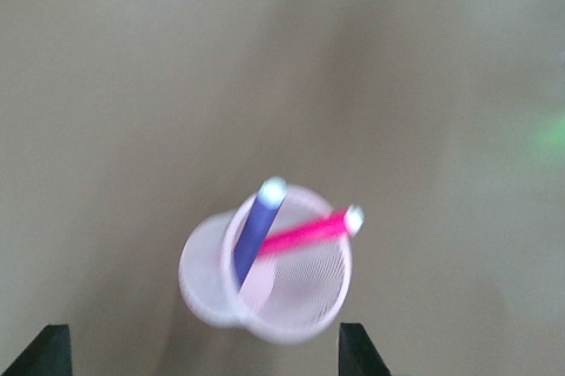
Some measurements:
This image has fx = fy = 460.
- The gripper should point straight at the pink pen at [344, 221]. How far must it move in each in-plane direction? Answer in a sentence.
- Depth aside, aligning with the pink pen at [344, 221] needs a move of 77 mm right and 16 mm up.
- Depth of the pink pen at [344, 221] from the viewer? Answer in a sentence.
- The pink pen at [344, 221] appears at a camera distance of 276 mm.
